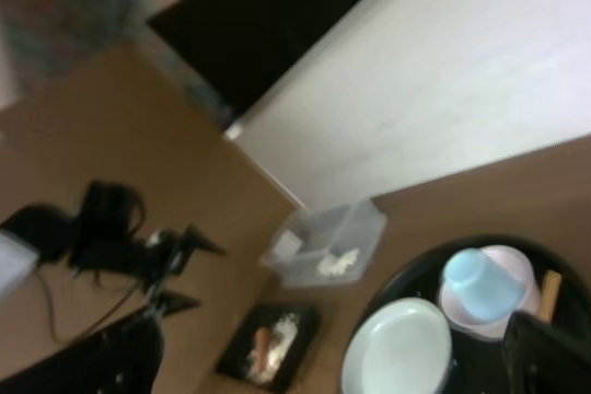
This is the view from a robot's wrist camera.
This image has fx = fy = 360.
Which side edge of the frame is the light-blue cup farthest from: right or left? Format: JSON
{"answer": "left"}
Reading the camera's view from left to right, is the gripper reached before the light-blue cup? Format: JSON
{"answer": "yes"}
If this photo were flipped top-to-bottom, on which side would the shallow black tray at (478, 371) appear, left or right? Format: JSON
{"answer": "right"}
